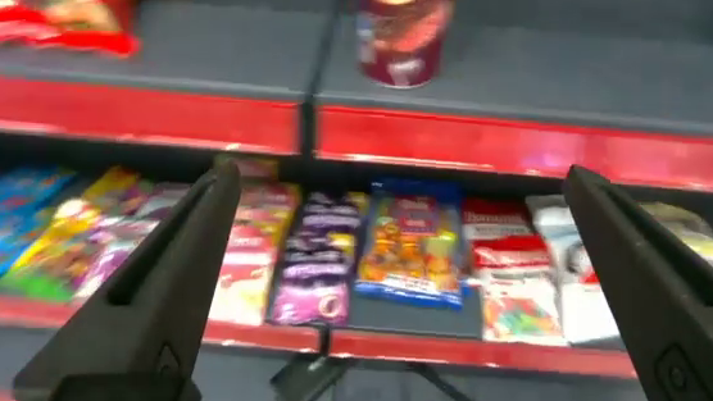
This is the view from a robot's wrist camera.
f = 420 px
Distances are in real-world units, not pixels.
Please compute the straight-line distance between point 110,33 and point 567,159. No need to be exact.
38 cm
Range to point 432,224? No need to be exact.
71 cm
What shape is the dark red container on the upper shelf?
It is cylindrical, like a can.
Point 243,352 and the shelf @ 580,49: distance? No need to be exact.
89 cm
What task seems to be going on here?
The gripper seems to be picking or placing packaged goods on a shelf.
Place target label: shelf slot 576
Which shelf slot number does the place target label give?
Slot 576
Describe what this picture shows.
A gripper with two dark fingers faces dark store-style shelves with red edges, holding a row of colorful snack or candy bags and a dark red can above.
